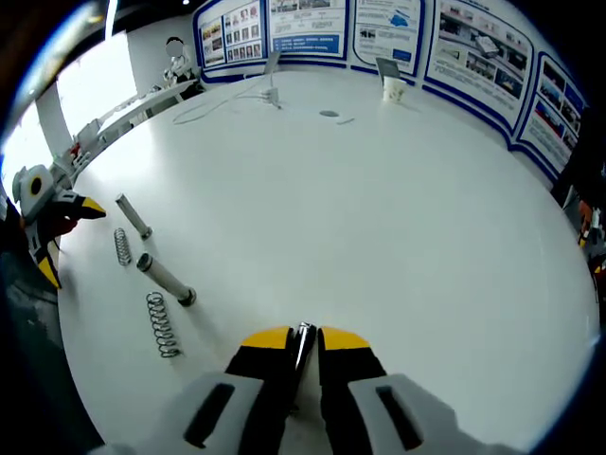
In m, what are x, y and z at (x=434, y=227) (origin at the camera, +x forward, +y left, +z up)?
(0.176, -0.132, 0.006)

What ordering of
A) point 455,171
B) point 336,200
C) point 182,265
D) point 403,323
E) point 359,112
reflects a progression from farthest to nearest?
point 359,112 > point 455,171 > point 336,200 > point 182,265 > point 403,323

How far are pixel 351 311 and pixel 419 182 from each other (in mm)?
189

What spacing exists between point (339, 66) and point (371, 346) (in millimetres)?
2425

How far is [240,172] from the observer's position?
0.226 meters

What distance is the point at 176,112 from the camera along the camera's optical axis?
1.544 feet

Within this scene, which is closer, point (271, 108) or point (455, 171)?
point (455, 171)

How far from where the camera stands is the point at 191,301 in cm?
12.8

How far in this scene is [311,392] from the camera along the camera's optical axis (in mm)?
96

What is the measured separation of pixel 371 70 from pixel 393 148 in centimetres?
196.0

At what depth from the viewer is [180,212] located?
18.7cm

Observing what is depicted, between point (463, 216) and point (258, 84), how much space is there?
786mm

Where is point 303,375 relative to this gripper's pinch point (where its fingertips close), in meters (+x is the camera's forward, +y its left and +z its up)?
(-0.022, 0.006, -0.028)

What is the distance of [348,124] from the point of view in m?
0.320

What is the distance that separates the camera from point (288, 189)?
0.673 feet

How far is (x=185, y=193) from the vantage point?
206mm

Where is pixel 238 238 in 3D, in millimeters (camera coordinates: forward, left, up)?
(167, 59, -4)

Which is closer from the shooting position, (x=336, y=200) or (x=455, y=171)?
(x=336, y=200)

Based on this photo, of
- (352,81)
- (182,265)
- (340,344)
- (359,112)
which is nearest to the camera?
(340,344)

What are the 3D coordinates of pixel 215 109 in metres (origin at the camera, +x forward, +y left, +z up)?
(0.416, 0.242, 0.332)

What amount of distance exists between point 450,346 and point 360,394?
11.6cm

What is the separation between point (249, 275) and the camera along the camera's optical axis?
146 millimetres

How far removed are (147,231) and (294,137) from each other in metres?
0.239

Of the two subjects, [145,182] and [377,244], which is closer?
[377,244]

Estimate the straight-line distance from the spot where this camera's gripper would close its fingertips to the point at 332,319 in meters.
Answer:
0.014

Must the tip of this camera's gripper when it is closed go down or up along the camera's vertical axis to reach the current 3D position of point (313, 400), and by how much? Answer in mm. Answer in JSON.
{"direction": "down", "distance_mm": 42}

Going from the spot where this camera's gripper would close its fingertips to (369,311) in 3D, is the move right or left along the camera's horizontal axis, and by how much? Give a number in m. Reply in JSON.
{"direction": "right", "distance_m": 0.041}
